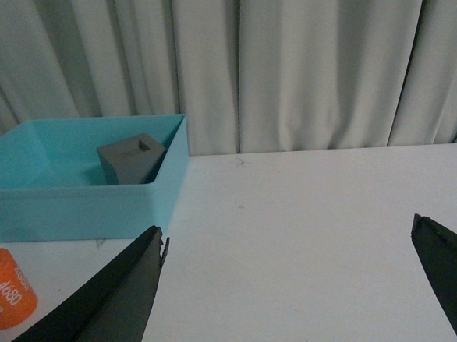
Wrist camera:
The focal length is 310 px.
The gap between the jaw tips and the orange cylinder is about 38 cm.
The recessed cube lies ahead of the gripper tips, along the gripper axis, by 35 cm.
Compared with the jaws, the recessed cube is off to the left.
